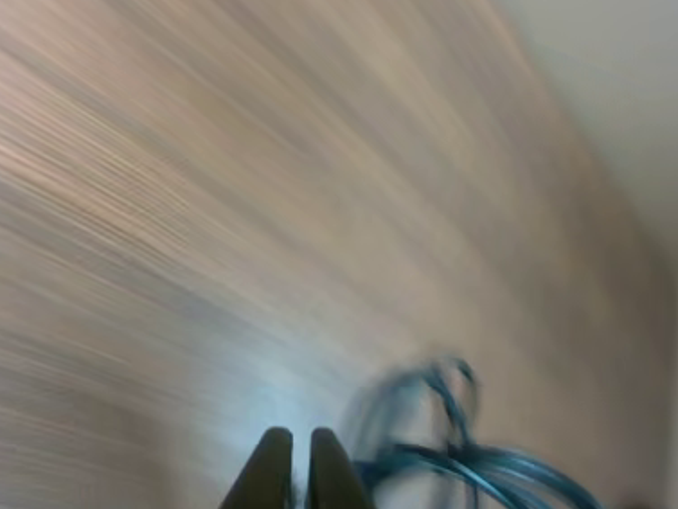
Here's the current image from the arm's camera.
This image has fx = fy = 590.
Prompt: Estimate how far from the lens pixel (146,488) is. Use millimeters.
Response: 272 millimeters

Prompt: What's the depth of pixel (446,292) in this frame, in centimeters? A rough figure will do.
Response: 47 centimeters

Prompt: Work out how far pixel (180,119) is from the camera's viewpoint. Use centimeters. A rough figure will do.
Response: 30 centimeters

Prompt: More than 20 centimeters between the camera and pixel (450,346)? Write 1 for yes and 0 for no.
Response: 1

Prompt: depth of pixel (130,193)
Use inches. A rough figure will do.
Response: 11 inches

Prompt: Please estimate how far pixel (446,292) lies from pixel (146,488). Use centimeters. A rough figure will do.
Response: 28 centimeters

